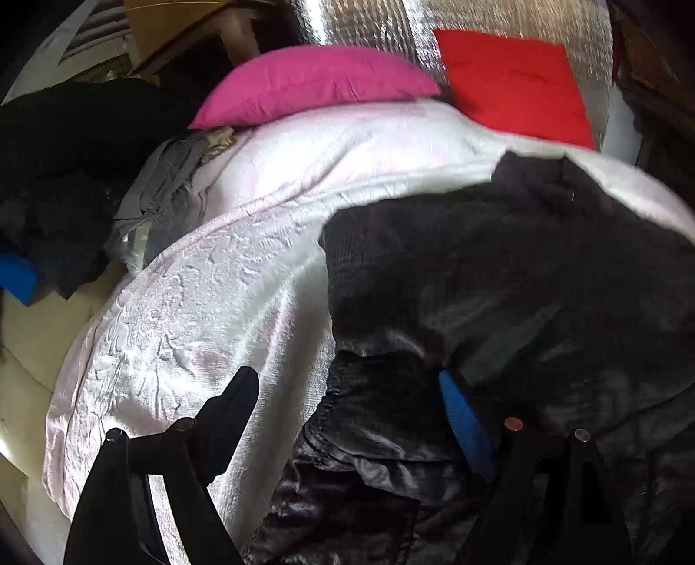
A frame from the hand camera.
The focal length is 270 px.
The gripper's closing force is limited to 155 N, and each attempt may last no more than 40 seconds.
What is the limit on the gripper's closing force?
The gripper's closing force is limited to 155 N.
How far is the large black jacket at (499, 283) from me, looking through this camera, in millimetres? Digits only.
129
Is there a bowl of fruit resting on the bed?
No, there is no bowl of fruit on the bed.
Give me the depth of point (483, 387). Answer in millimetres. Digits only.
108
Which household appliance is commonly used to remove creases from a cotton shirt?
A clothes iron.
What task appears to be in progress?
Handling or folding a dark garment.
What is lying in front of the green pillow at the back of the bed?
No pillow is green; they are pink and red.
